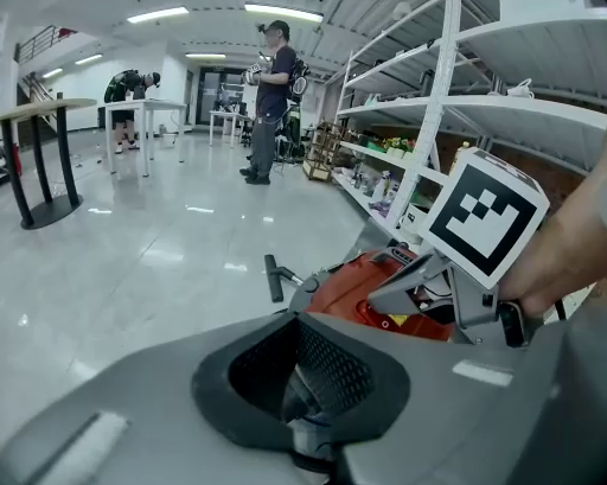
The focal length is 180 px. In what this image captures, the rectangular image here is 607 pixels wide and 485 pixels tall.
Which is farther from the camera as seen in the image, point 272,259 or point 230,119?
point 230,119

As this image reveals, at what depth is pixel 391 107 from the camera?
1104 millimetres

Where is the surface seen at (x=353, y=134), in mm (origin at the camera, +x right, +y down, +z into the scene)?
(595, -1238, 1831)

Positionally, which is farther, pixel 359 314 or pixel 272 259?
pixel 272 259

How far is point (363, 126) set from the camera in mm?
2576

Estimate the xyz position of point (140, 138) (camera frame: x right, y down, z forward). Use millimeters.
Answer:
(-1536, -956, 1153)

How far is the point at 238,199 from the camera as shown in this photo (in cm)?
139.0

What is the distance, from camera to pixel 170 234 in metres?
0.856

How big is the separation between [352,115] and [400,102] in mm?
1305

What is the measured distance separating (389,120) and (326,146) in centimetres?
101.8

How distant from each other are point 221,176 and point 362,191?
4.984 ft

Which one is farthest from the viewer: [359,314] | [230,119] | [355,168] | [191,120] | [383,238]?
[191,120]

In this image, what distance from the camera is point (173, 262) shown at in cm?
71.4

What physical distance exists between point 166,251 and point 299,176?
6.657 feet

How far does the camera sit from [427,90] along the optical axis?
2.590 ft

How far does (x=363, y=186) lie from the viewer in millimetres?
1751

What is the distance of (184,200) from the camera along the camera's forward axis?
117.7 centimetres

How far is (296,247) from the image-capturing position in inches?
41.09

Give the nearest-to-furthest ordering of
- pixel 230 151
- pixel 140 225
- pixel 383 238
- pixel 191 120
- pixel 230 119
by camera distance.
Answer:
pixel 383 238 < pixel 140 225 < pixel 230 151 < pixel 230 119 < pixel 191 120

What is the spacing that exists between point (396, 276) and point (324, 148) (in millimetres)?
2731

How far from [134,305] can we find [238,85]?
658.5cm

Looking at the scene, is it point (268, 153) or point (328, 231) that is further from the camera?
point (268, 153)

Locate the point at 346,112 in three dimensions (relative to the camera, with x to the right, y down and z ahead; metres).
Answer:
(0.574, -1.664, 1.942)
